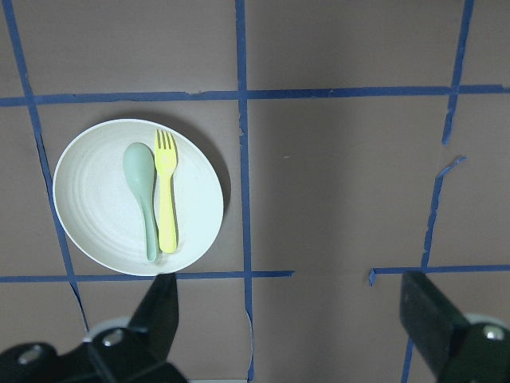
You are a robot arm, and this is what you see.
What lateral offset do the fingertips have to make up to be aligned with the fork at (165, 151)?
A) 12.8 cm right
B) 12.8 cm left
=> B
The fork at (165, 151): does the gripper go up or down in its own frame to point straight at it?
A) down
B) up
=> B
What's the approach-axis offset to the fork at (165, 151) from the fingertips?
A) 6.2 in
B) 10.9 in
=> B
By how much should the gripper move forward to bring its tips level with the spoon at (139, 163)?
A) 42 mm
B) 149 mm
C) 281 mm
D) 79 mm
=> C
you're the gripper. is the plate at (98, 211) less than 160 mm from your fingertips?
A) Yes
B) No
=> B
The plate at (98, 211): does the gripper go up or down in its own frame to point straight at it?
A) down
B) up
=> A
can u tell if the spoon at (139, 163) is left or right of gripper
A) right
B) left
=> B
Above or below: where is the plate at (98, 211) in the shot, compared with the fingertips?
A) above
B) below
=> A
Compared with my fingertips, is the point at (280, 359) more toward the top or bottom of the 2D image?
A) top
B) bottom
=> B
